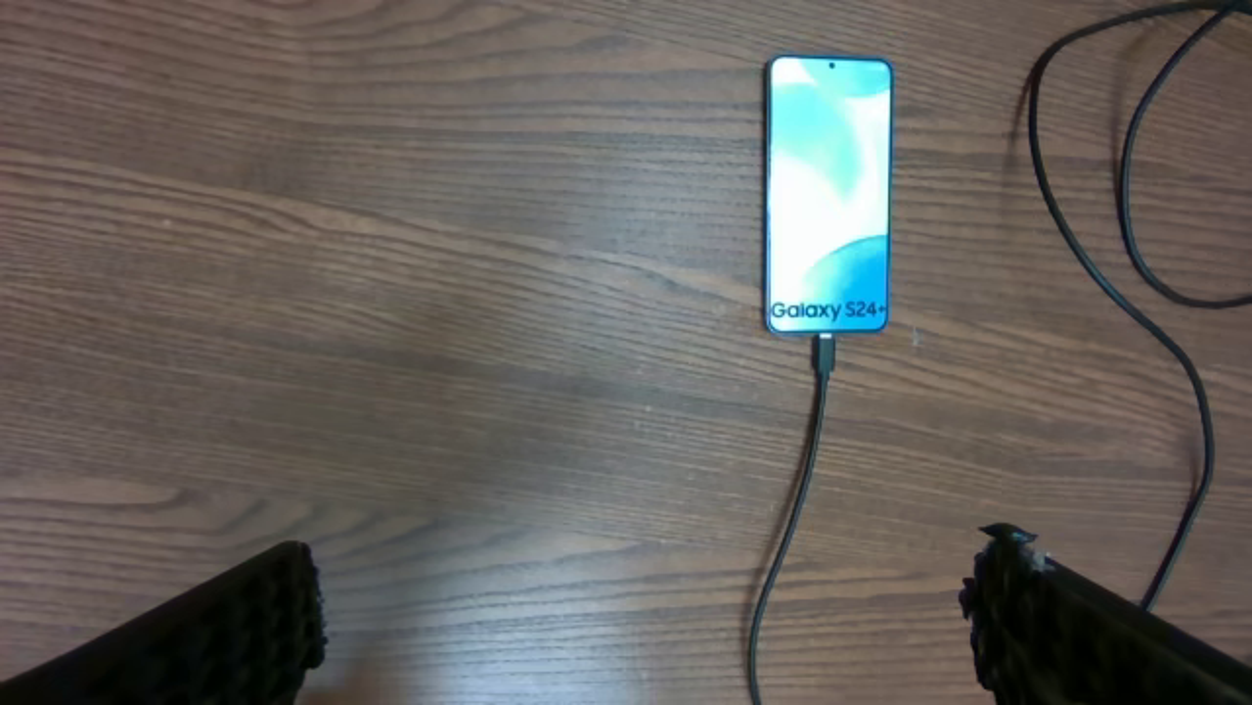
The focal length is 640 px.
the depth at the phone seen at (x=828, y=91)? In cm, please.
36.0 centimetres
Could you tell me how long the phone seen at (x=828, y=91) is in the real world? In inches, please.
6.1 inches
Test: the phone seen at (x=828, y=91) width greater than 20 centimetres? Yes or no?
No
